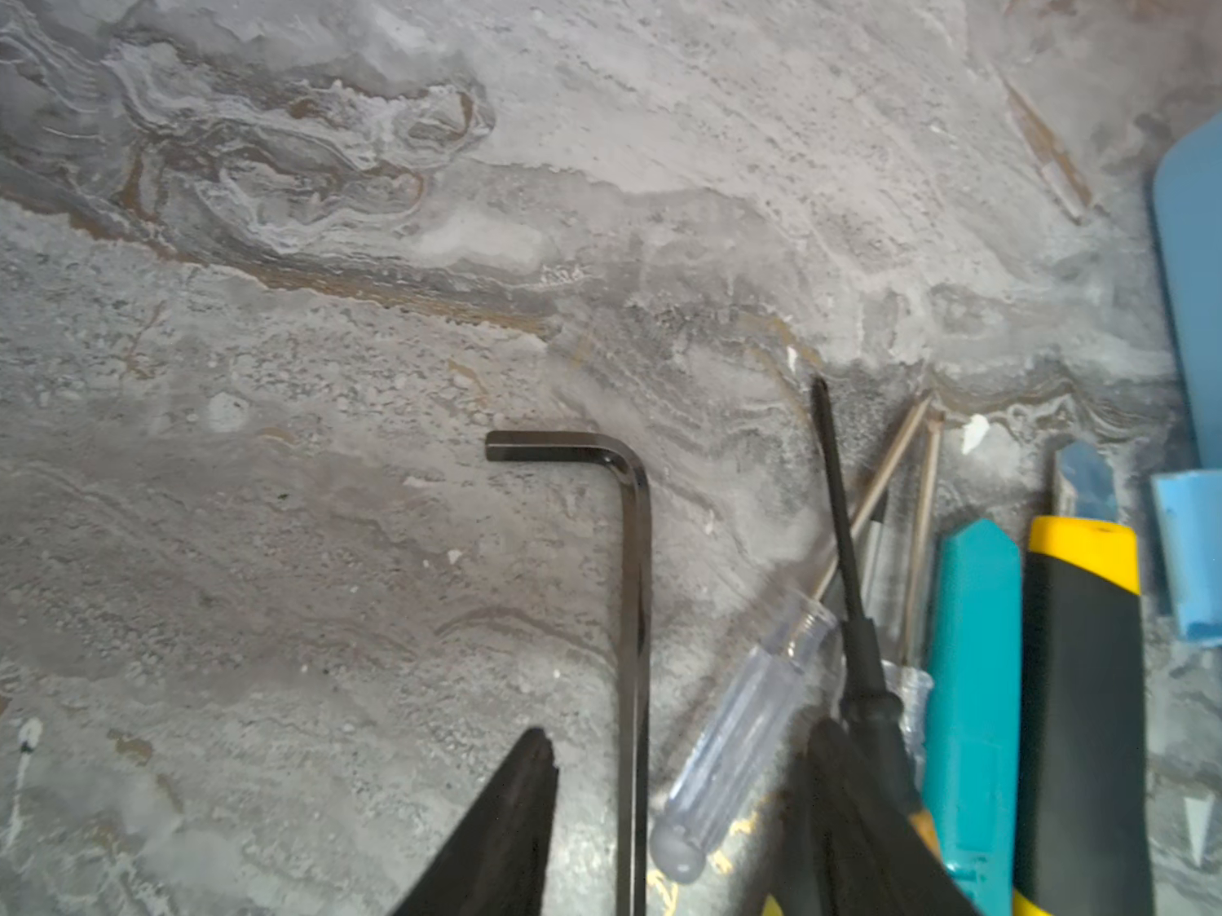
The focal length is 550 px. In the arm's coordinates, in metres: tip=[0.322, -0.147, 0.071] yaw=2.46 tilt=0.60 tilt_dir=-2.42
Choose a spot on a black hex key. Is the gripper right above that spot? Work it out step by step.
Black hex key: pixel (633, 615)
Going straight down, the gripper lands at: (649, 665)
Error right in the picture: about -0.004 m
Error up in the picture: about 0.013 m
Picture right, in the arm's axes = (cos(yaw), sin(yaw)) = (cos(2.46), sin(2.46)) = (-0.777, 0.630)
Picture up, in the arm's axes = (-sin(yaw), cos(yaw)) = (-0.630, -0.777)
Move = error right * picture right + error up * picture up = -0.004 * (-0.777, 0.630) + 0.013 * (-0.630, -0.777) = (-0.005, -0.013) m
Goal = tip + move = (0.322, -0.147) + (-0.005, -0.013) = (0.317, -0.160) m
Length of the move = sqrt((-0.005)^2 + (-0.013)^2) = 0.014 m
Lined up (within 0.02 m)? 0.014 < 0.02, so yes
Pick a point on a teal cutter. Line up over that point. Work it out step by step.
Teal cutter: pixel (971, 701)
Going straight down, the gripper lands at: (649, 665)
Error right in the picture: about 0.092 m
Error up in the picture: about -0.010 m
Picture right, in the arm's axes = (cos(yaw), sin(yaw)) = (cos(2.46), sin(2.46)) = (-0.777, 0.630)
Picture up, in the arm's axes = (-sin(yaw), cos(yaw)) = (-0.630, -0.777)
Move = error right * picture right + error up * picture up = 0.092 * (-0.777, 0.630) + (-0.010) * (-0.630, -0.777) = (-0.065, 0.066) m
Goal = tip + move = (0.322, -0.147) + (-0.065, 0.066) = (0.257, -0.081) m
Length of the move = sqrt((-0.065)^2 + 0.066^2) = 0.093 m
Already lined up (within 0.02 m)? 0.093 >= 0.02, so no
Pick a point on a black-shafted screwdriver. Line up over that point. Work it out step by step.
Black-shafted screwdriver: pixel (844, 548)
Going straight down, the gripper lands at: (649, 665)
Error right in the picture: about 0.054 m
Error up in the picture: about 0.030 m
Picture right, in the arm's axes = (cos(yaw), sin(yaw)) = (cos(2.46), sin(2.46)) = (-0.777, 0.630)
Picture up, in the arm's axes = (-sin(yaw), cos(yaw)) = (-0.630, -0.777)
Move = error right * picture right + error up * picture up = 0.054 * (-0.777, 0.630) + 0.030 * (-0.630, -0.777) = (-0.061, 0.011) m
Goal = tip + move = (0.322, -0.147) + (-0.061, 0.011) = (0.261, -0.136) m
Length of the move = sqrt((-0.061)^2 + 0.011^2) = 0.062 m
Already lined up (within 0.02 m)? 0.062 >= 0.02, so no
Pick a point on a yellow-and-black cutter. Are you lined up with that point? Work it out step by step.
Yellow-and-black cutter: pixel (1081, 701)
Going straight down, the gripper lands at: (649, 665)
Error right in the picture: about 0.123 m
Error up in the picture: about -0.011 m
Picture right, in the arm's axes = (cos(yaw), sin(yaw)) = (cos(2.46), sin(2.46)) = (-0.777, 0.630)
Picture up, in the arm's axes = (-sin(yaw), cos(yaw)) = (-0.630, -0.777)
Move = error right * picture right + error up * picture up = 0.123 * (-0.777, 0.630) + (-0.011) * (-0.630, -0.777) = (-0.089, 0.086) m
Goal = tip + move = (0.322, -0.147) + (-0.089, 0.086) = (0.233, -0.061) m
Length of the move = sqrt((-0.089)^2 + 0.086^2) = 0.124 m
Lined up (within 0.02 m)? 0.124 >= 0.02, so no
